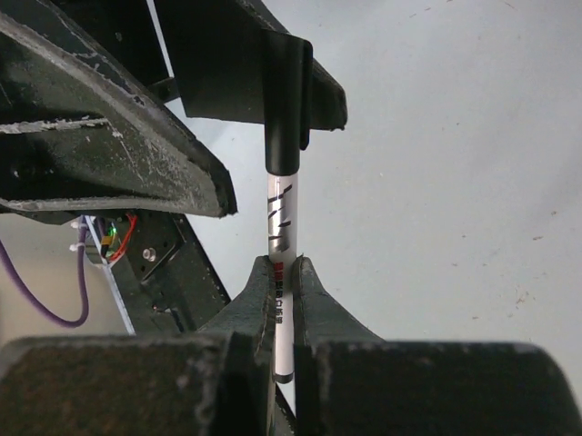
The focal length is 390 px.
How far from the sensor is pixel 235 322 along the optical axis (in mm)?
84

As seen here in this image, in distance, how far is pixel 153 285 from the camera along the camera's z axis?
39.9 cm

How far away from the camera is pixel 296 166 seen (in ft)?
0.401

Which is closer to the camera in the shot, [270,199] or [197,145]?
[197,145]

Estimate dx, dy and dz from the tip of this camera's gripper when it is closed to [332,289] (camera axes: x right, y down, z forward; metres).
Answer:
(0.033, 0.038, 0.155)

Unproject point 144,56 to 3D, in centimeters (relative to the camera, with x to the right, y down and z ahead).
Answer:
(-6.3, -6.9, 16.7)

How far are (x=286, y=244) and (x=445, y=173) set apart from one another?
0.180 meters

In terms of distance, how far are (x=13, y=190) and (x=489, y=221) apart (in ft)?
0.833

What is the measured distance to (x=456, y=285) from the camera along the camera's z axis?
26.0cm

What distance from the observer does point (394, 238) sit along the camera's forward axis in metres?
0.285

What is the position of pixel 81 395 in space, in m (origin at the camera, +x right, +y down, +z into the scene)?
(-0.017, 0.014, 0.031)

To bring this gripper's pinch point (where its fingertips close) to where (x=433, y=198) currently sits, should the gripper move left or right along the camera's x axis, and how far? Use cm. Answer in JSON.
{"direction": "right", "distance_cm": 10.1}

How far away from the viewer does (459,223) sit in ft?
0.864

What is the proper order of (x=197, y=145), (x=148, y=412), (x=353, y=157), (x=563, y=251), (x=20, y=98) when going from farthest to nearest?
(x=353, y=157) → (x=563, y=251) → (x=20, y=98) → (x=197, y=145) → (x=148, y=412)

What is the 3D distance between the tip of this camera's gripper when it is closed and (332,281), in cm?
16.3

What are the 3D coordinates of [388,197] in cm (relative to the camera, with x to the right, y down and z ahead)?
(7.2, -1.5, 29.0)

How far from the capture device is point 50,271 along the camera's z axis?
49.9 centimetres

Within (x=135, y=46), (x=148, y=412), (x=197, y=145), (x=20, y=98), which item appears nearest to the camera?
(x=148, y=412)

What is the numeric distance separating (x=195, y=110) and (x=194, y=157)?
9.1 cm

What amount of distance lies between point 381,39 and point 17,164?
27.5cm

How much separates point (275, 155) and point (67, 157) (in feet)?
0.201

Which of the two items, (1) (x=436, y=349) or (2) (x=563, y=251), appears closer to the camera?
(1) (x=436, y=349)

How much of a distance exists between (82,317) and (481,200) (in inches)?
17.06

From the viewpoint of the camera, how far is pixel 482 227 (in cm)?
25.6

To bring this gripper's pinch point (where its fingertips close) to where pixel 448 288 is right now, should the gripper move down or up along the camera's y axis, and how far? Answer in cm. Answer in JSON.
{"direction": "down", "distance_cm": 3.0}

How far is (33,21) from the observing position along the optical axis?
3.43 inches

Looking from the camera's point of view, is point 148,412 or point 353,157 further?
point 353,157
